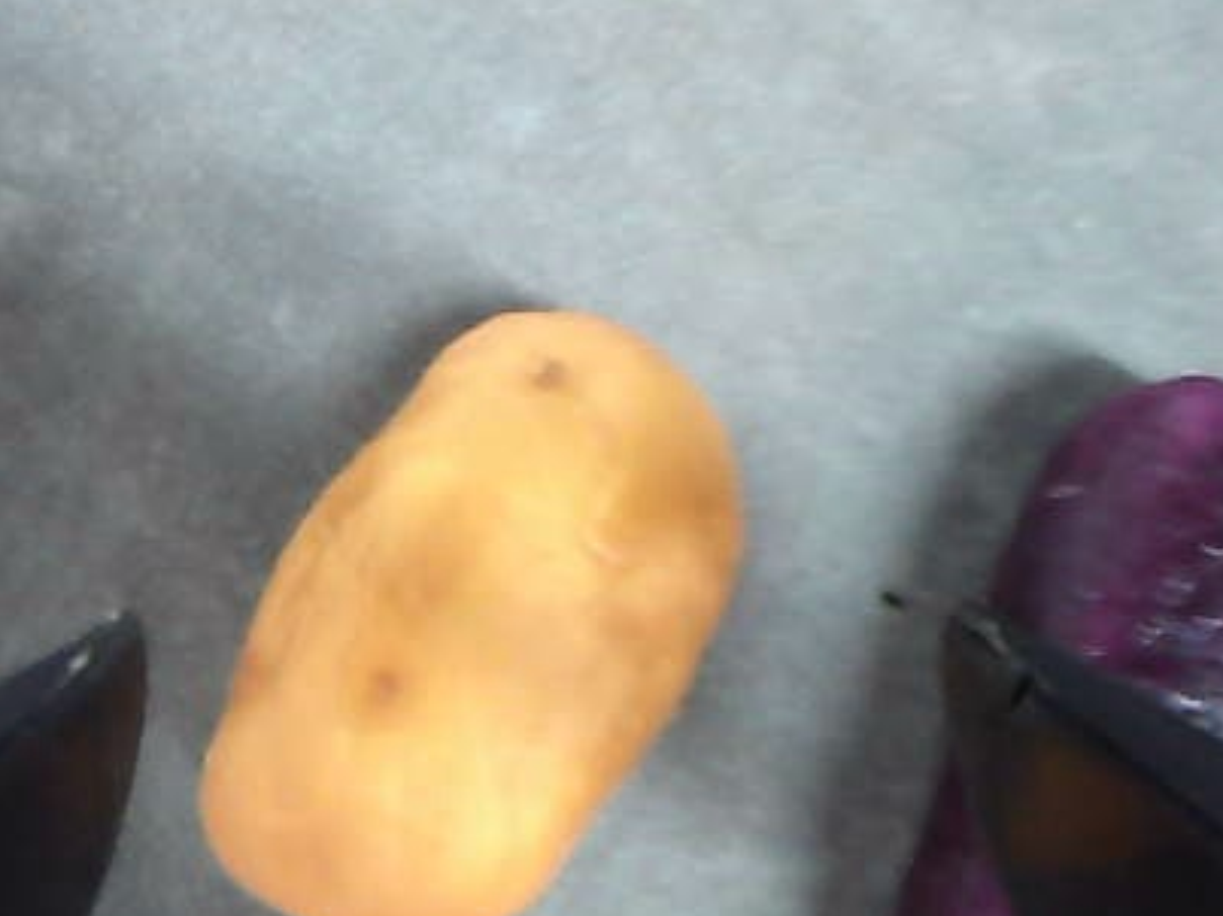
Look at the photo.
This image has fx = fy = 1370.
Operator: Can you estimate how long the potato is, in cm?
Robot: 9.3 cm
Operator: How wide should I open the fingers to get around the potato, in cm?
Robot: 5.6 cm
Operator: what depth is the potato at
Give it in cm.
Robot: 17.5 cm
